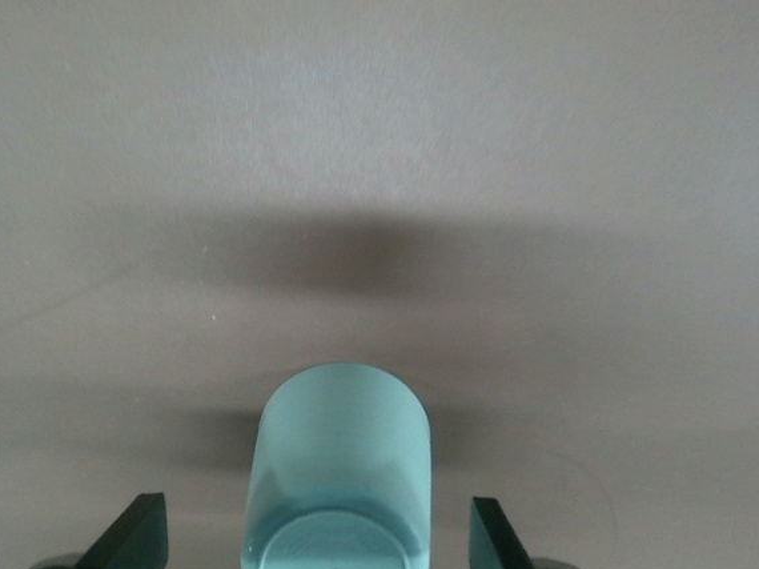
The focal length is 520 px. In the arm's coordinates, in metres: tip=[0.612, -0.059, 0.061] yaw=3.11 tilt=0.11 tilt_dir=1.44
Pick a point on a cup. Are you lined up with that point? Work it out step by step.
Cup: pixel (342, 507)
Going straight down, the gripper lands at: (323, 509)
Error right in the picture ≈ 0.008 m
Error up in the picture ≈ 0.012 m
Picture right, in the arm's axes = (cos(yaw), sin(yaw)) = (cos(3.11), sin(3.11)) = (-1.000, 0.032)
Picture up, in the arm's axes = (-sin(yaw), cos(yaw)) = (-0.032, -1.000)
Move = error right × picture right + error up × picture up = 0.008 × (-1.000, 0.032) + 0.012 × (-0.032, -1.000) = (-0.008, -0.012) m
Target = tip + move = (0.612, -0.059) + (-0.008, -0.012) = (0.604, -0.071) m
Distance to move = √((-0.008)² + (-0.012)²) = 0.014 m
Lined up (within 0.02 m)? 0.014 < 0.02, so yes
